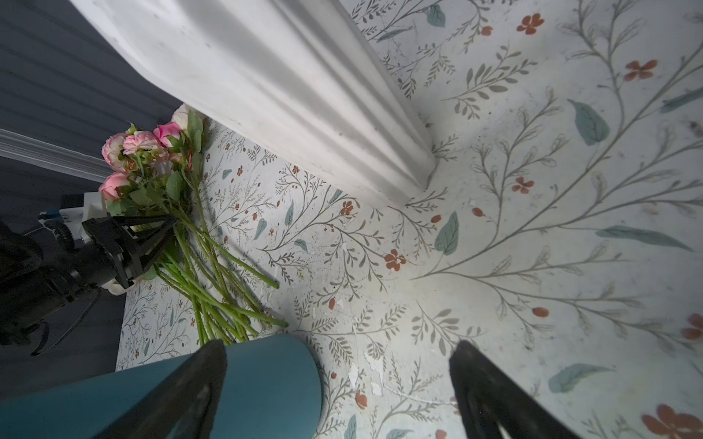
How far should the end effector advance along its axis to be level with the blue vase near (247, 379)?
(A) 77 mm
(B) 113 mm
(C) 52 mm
C
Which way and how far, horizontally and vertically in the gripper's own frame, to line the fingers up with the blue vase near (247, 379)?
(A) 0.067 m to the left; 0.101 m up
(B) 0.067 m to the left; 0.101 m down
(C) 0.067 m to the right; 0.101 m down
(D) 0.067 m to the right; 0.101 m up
B
